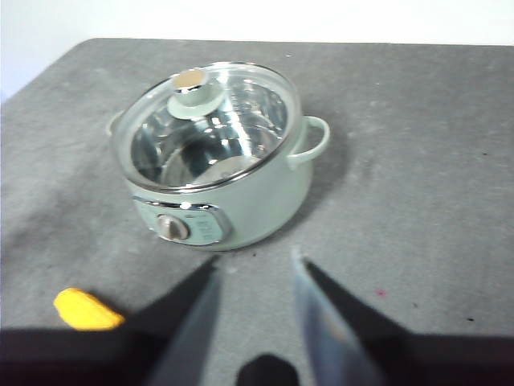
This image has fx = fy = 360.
> Suppose the corn gets nudged to the left in the picture; would it end up more centred?
No.
> Hit the corn sideways toward the farthest side edge of the frame. Which way is that, right or left?
Right.
